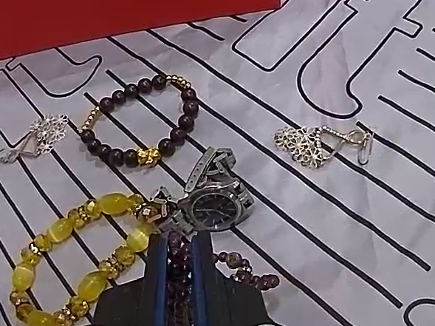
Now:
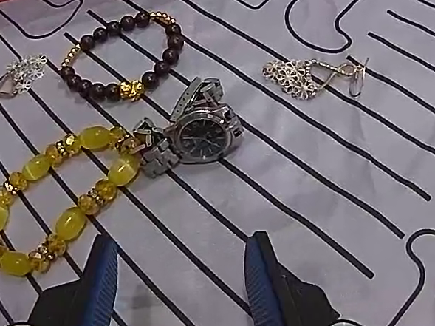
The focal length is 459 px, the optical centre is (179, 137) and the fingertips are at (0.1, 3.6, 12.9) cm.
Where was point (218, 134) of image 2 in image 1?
[230, 207]
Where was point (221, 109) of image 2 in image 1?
[233, 182]
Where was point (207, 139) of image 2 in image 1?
[219, 210]
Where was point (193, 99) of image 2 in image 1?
[207, 169]
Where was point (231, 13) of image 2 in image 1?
[245, 76]
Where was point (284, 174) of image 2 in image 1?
[291, 244]
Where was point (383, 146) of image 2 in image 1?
[388, 216]
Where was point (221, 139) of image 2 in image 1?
[232, 210]
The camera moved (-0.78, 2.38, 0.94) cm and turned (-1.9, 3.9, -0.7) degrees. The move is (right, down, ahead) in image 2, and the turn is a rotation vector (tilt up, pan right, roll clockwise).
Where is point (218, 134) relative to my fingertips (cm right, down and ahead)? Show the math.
In image 1: (230, 207)
Lens distortion: small
Corrected for the turn = (230, 207) rotated by (1.9, -3.9, 0.7) degrees = (198, 192)
Shift in y = 192 − 134 = 58 px
Pixels from centre = 192 − 137 = 55 px
Depth = (focal length × move down − pixels from centre × move ahead) / shift = (459 × 2.38 − 55 × 0.94) / 58 = (1092.42 − 51.7) / 58 = 1040.72 / 58 = 17.9 cm
Right of the camera = (x − centre x) × depth / focal length = (218 − 179) × 17.9 / 459 = 1.5 cm
Down from the camera = (y − centre y) × depth / focal length = (134 − 137) × 17.9 / 459 = -0.1 cm
From the fingertips = (right, down, depth) − fingertips = (1.5, -0.1, 17.9) − (0.1, 3.6, 12.9) = (1.4, -3.7, 5.0) cm
If I closed now, would that point be between the fingertips? no
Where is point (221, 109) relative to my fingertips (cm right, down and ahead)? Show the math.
In image 1: (233, 182)
Lens distortion: small
Corrected for the turn = (233, 182) rotated by (1.9, -3.9, 0.7) degrees = (201, 167)
Shift in y = 167 − 109 = 58 px
Pixels from centre = 167 − 137 = 30 px
Depth = (focal length × move down − pixels from centre × move ahead) / shift = (459 × 2.38 − 30 × 0.94) / 58 = (1092.42 − 28.2) / 58 = 1064.22 / 58 = 18.3 cm
Right of the camera = (x − centre x) × depth / focal length = (221 − 179) × 18.3 / 459 = 1.7 cm
Down from the camera = (y − centre y) × depth / focal length = (109 − 137) × 18.3 / 459 = -1.1 cm
From the fingertips = (right, down, depth) − fingertips = (1.7, -1.1, 18.3) − (0.1, 3.6, 12.9) = (1.6, -4.7, 5.4) cm
If I closed now, would that point be between the fingertips? no
